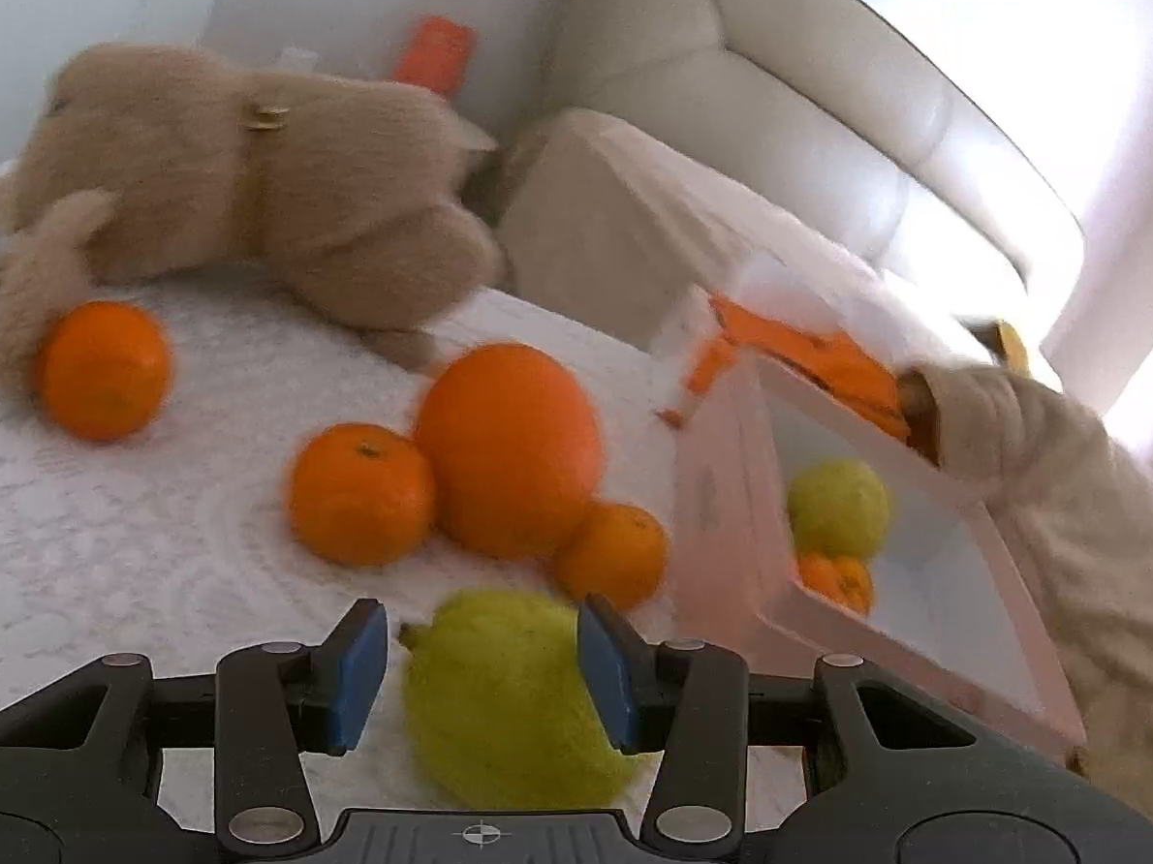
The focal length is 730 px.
Would you mind estimating how wide the small orange @ column 360, row 484 is? Round it. Don't use digits.
=> five centimetres
Given the pink box and the teddy bear, return the one closer to the camera.
=> the teddy bear
